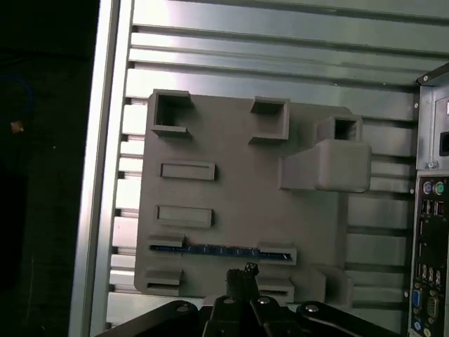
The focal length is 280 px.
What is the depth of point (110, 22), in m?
0.30
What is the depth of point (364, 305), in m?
0.30
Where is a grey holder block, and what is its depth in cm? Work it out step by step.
Pixel: (335, 165)
Endpoints: (323, 190), (326, 139)
Apparent size = √((326 - 323)² + (190 - 139)²) = 51 px
True size ≈ 2.9 cm
Distance from the camera = focal length · true size / apparent size = 280 · 2.9 / 51 = 15.9 cm
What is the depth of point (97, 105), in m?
0.29
